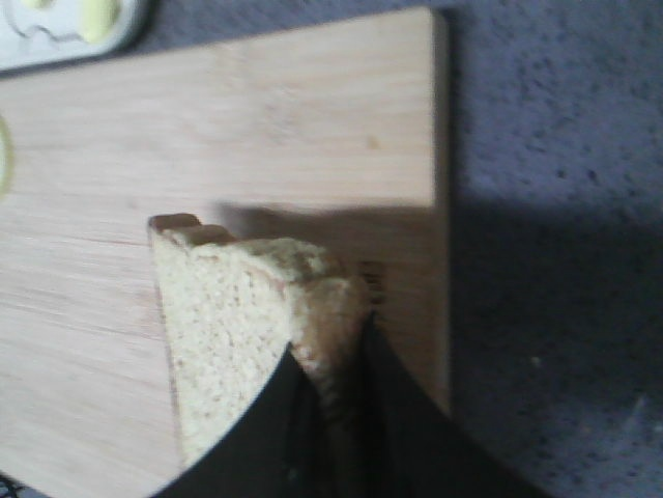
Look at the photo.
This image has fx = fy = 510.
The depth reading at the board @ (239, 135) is 21.3 cm.
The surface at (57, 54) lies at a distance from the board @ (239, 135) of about 13.4 cm.
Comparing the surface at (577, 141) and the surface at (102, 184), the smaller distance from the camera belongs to the surface at (577, 141).
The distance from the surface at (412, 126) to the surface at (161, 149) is 12.2 cm.
